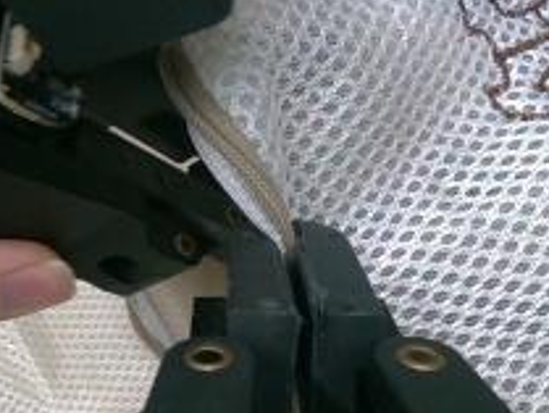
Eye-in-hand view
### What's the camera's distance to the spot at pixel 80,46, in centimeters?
7 centimeters

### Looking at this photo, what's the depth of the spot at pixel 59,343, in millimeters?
206 millimeters

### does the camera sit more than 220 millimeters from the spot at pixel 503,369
no

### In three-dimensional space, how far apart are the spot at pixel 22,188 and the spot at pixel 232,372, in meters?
0.04 meters

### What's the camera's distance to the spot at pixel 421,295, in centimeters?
15 centimeters

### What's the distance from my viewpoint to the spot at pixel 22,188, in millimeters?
74 millimeters

